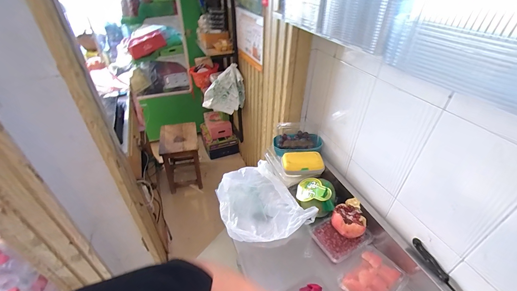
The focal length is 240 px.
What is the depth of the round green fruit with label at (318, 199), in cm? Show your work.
Edge pixels: (295, 197), (335, 197)
Physical span ≈ 14.1 cm
Apparent span = 335 - 295 = 40 px
Depth = focal length · physical span / apparent span = 240 · 14.1 / 40 = 84.6 cm
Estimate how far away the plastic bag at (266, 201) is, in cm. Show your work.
Edge pixels: (232, 238), (314, 206)
Physical span ≈ 32.7 cm
Apparent span = √((314 - 232)² + (238 - 206)²) = 88 px
Depth = focal length · physical span / apparent span = 240 · 32.7 / 88 = 89.2 cm
